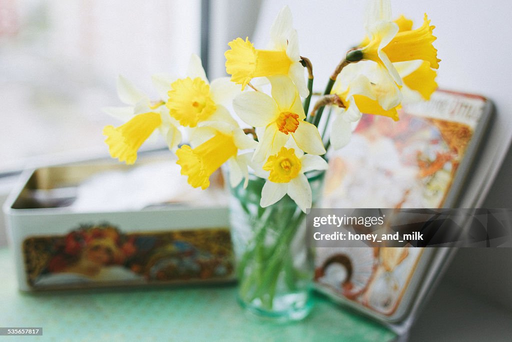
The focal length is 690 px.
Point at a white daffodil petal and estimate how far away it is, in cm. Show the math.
Location: (281, 28)
Endpoints: (276, 48), (286, 5)
Size in pixels = sqrt((286 - 276)^2 + (48 - 5)^2) = 44 px
Physical size: about 2.9 cm
Depth = focal length * physical size / size in pixels = 690 * 2.9 / 44 = 45.5 cm
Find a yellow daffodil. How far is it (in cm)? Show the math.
Location: (278, 119)
Endpoints: (244, 92), (323, 153)
Size in pixels = sqrt((323 - 244)^2 + (153 - 92)^2) = 100 px
Physical size: about 6.5 cm
Depth = focal length * physical size / size in pixels = 690 * 6.5 / 100 = 44.9 cm
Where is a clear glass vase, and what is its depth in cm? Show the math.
Location: (273, 252)
Endpoints: (263, 180), (280, 320)
Size in pixels = sqrt((280 - 263)^2 + (320 - 180)^2) = 141 px
Physical size: about 12.2 cm
Depth = focal length * physical size / size in pixels = 690 * 12.2 / 141 = 59.7 cm
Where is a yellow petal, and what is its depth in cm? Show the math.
Location: (254, 62)
Endpoints: (226, 60), (291, 64)
Size in pixels = sqrt((291 - 226)^2 + (64 - 60)^2) = 65 px
Physical size: about 4.2 cm
Depth = focal length * physical size / size in pixels = 690 * 4.2 / 65 = 44.6 cm
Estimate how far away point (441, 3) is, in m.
0.608
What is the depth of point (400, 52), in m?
0.455
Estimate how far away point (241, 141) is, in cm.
48.2
